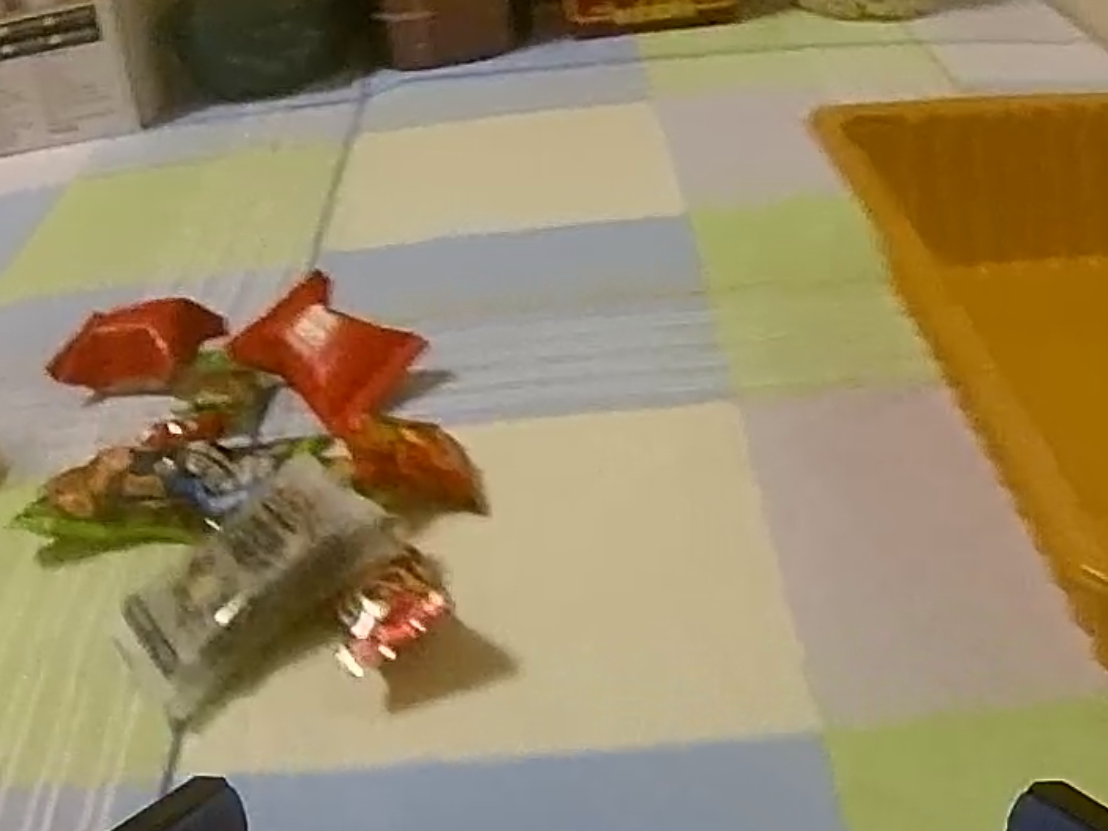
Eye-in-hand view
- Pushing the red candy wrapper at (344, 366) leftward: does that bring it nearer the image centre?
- No
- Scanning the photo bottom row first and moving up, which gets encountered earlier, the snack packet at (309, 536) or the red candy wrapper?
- The snack packet
